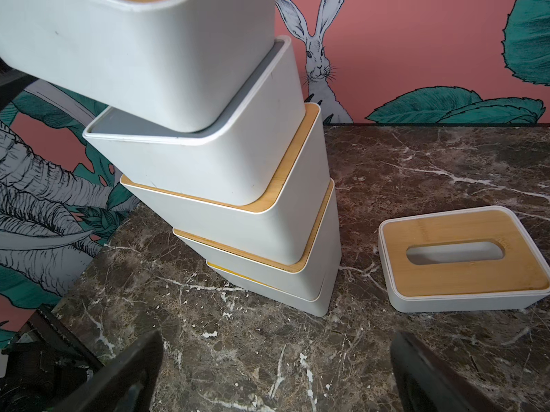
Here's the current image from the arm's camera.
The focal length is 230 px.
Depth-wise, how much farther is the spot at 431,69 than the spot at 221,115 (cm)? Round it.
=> 34 centimeters
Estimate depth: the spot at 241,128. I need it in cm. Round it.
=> 15 centimeters
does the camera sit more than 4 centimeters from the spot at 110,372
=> Yes
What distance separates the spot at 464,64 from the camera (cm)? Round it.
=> 46 centimeters
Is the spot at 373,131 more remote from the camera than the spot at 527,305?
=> Yes
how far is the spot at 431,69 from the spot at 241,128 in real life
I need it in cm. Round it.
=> 53 centimeters
